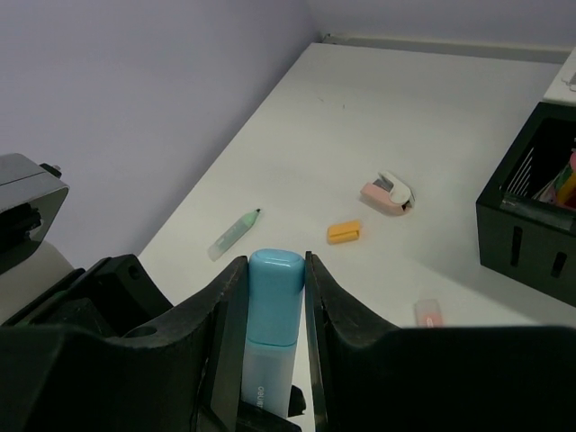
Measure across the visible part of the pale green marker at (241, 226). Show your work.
Actual size ≈ 10.6 cm
Opposite edges: (209, 257), (259, 209)
Size in the image = √((259 - 209)² + (257 - 209)²) = 69 px
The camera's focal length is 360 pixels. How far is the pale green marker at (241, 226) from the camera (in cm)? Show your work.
Depth = focal length × actual size / size in the image = 360 × 10.6 / 69 = 55.3 cm
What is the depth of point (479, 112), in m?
0.46
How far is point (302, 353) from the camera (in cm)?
40.8
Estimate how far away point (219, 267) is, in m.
0.53
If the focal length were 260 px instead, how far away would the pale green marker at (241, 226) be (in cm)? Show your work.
Depth = focal length × actual size / size in the image = 260 × 10.6 / 69 = 39.9 cm
